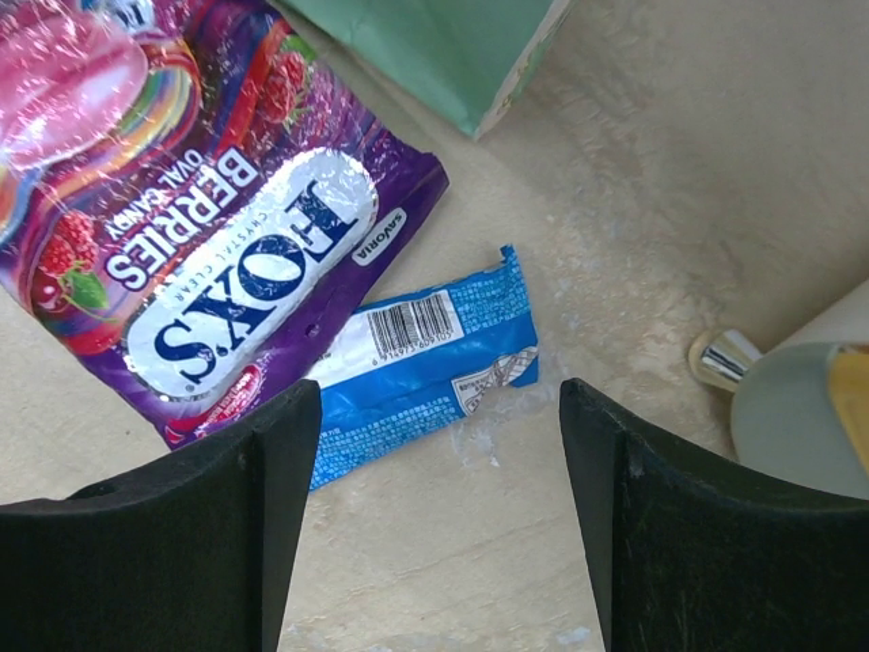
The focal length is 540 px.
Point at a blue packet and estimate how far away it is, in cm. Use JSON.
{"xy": [412, 366], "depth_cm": 19.1}
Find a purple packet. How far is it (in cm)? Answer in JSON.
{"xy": [207, 203], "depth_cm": 16.0}
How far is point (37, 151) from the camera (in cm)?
14.6
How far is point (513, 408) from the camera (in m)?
0.218
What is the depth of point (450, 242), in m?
0.203
